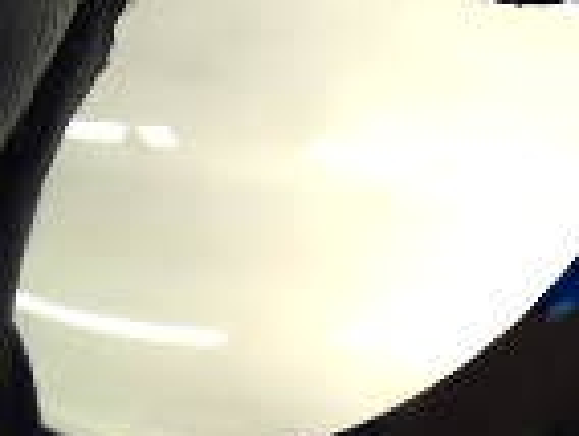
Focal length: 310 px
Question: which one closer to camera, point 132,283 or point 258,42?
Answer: point 258,42

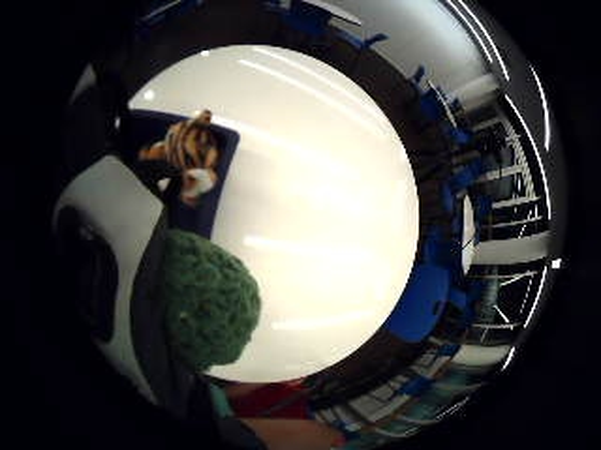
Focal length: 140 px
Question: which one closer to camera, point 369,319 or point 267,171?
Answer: point 267,171

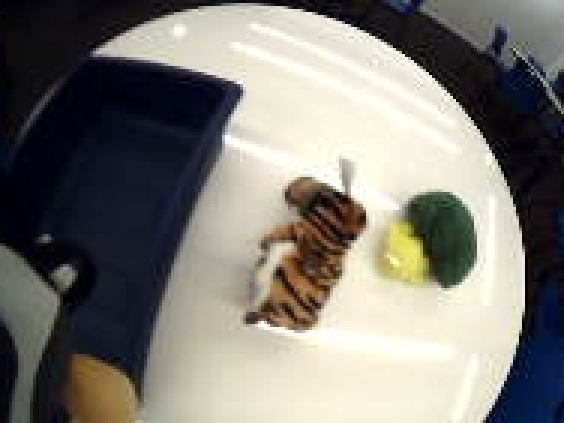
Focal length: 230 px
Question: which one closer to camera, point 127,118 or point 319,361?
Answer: point 319,361

